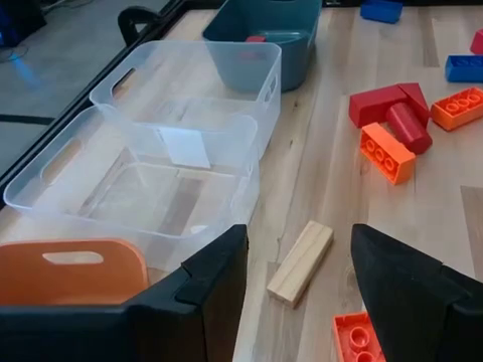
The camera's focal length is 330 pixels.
**Which lies at the greater depth: the tan block located at (300, 263) or the teal tray located at (266, 29)?**
The teal tray.

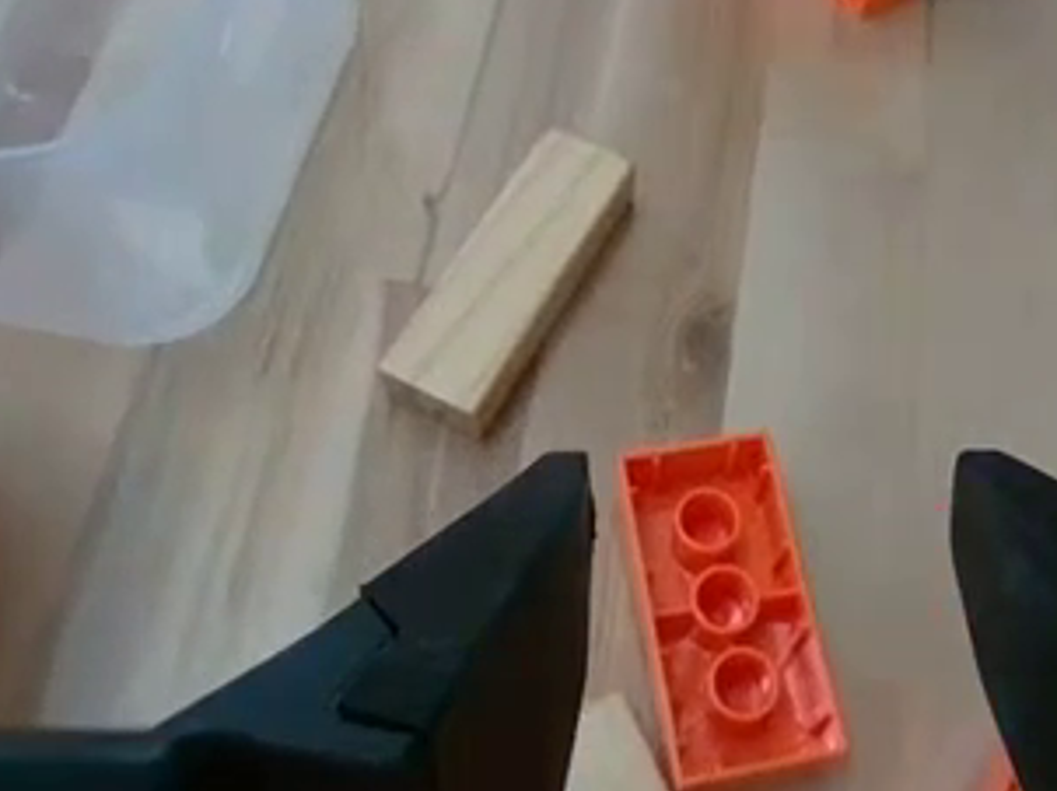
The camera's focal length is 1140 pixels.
**Which lies at the greater depth: the tan brick located at (509, 274) or the orange brick located at (726, 614)?**
The tan brick.

